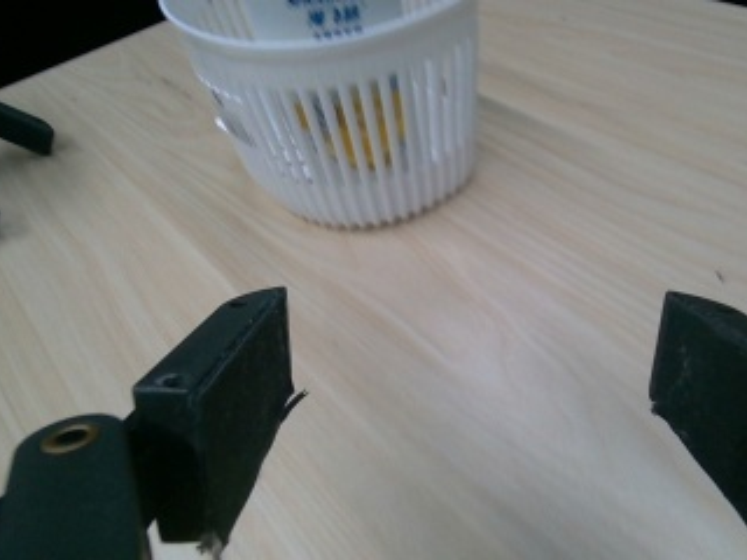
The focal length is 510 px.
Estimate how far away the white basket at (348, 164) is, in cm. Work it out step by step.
Actual span ~ 12.5 cm
Edges: (215, 114), (477, 114)
Span in the image = 477 - 215 = 262 px
Depth = focal length * actual span / span in the image = 510 * 12.5 / 262 = 24.3 cm
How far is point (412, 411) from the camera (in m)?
0.197
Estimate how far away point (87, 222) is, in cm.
29.6
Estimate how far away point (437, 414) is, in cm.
19.5
